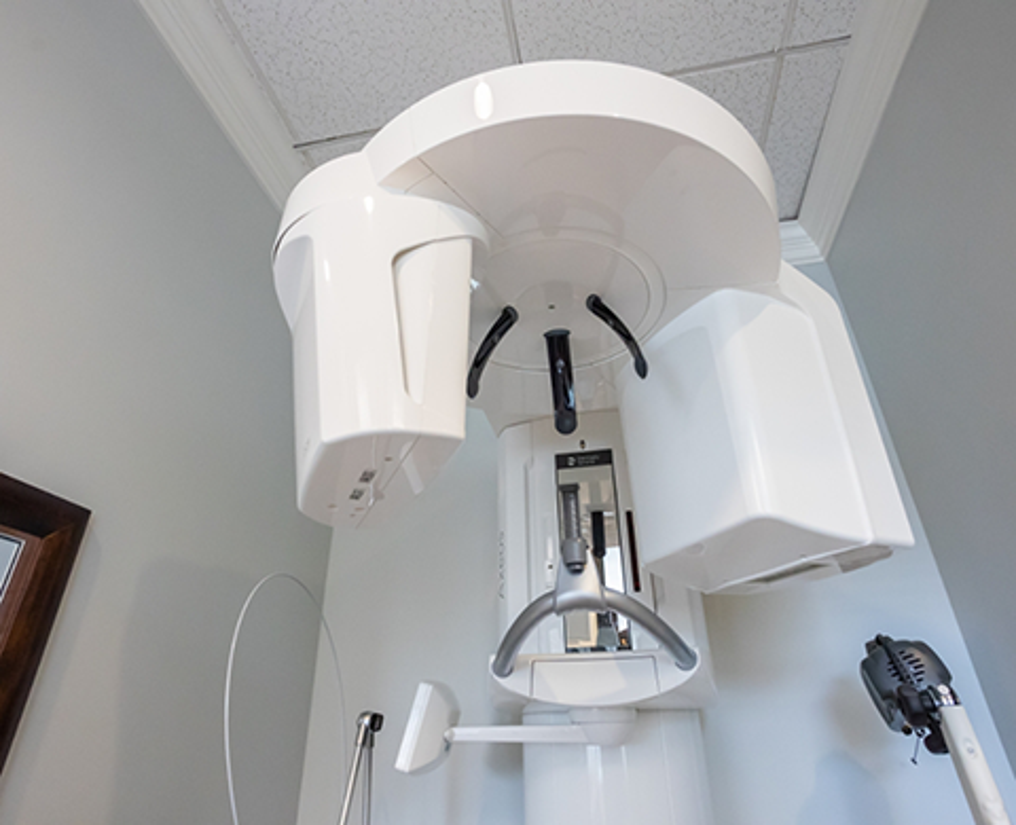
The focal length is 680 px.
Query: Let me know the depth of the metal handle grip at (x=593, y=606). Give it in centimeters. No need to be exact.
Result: 121 cm
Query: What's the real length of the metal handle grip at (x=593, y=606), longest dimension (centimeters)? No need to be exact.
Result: 35 cm
